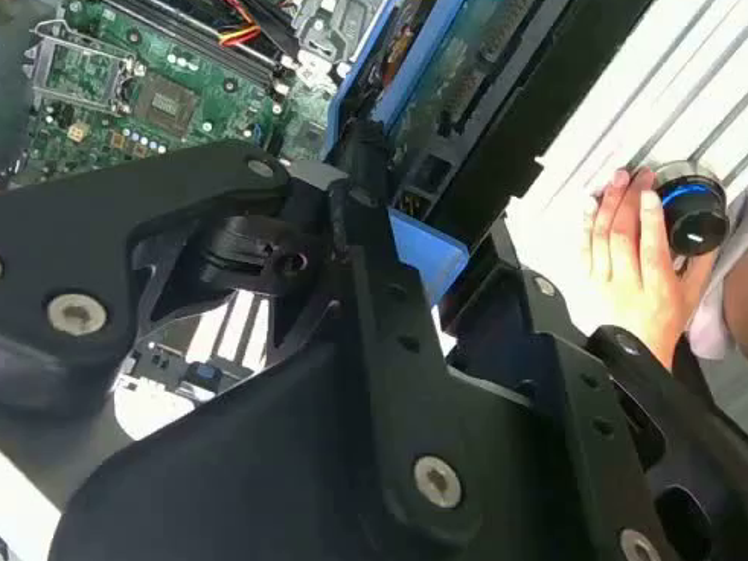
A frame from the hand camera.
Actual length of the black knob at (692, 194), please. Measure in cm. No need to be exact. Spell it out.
Seven centimetres

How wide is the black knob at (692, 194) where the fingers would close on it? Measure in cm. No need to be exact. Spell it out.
Five centimetres

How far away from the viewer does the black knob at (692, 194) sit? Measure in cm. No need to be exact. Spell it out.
Forty-seven centimetres

